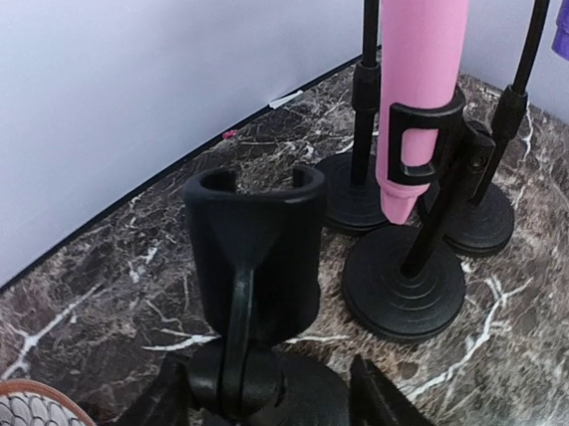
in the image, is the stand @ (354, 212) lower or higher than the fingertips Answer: In the image, the stand @ (354, 212) appears higher than the fingertips.
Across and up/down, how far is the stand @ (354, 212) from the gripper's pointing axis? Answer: It's 0.085 meters right and 0.054 meters down.
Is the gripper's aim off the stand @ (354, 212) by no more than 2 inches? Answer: no
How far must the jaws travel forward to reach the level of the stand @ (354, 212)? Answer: Something like 0.223 meters.
